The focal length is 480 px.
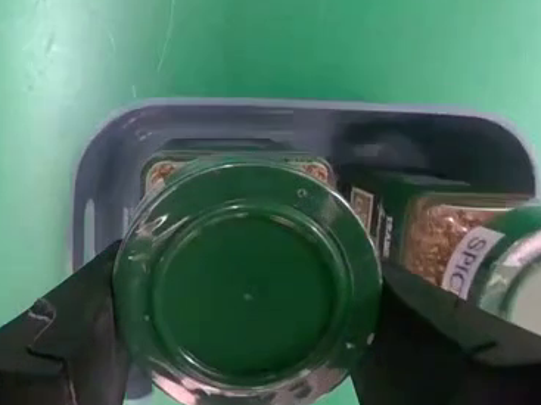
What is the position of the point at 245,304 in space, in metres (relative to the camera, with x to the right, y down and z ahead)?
(-0.004, 0.017, 0.081)

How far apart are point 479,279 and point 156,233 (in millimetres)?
82

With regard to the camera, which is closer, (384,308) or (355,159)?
(384,308)

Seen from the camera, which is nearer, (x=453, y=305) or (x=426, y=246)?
(x=453, y=305)

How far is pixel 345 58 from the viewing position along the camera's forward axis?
217 mm

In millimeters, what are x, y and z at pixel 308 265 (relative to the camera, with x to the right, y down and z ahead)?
(6, 10, 82)

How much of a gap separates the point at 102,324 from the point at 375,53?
0.614 ft

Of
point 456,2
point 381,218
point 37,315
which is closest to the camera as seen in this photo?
point 37,315

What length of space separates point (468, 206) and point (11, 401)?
128 millimetres

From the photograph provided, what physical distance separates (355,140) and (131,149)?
9.4 centimetres

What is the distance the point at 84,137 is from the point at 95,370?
5.99 inches

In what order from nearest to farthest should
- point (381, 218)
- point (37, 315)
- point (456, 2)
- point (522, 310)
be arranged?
point (37, 315) < point (522, 310) < point (381, 218) < point (456, 2)

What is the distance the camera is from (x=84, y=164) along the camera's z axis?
0.142 m

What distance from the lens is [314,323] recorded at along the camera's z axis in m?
0.084

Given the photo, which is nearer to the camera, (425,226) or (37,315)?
(37,315)

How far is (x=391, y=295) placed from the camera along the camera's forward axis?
0.084 meters

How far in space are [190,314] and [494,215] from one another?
0.090 metres

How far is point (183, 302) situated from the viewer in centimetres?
8.0

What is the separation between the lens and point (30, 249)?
7.94 inches

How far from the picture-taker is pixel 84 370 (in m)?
0.062

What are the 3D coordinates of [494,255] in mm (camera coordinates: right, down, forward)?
(52, 12, 123)

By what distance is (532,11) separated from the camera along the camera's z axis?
0.233m

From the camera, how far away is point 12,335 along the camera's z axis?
61mm
